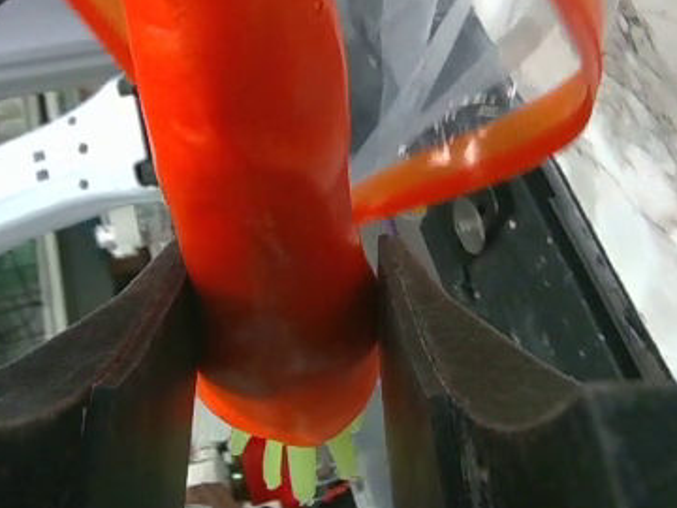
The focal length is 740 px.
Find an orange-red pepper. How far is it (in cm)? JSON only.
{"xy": [236, 40], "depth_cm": 8.9}
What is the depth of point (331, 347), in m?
0.123
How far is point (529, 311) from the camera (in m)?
0.347
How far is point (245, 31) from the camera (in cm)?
8.9
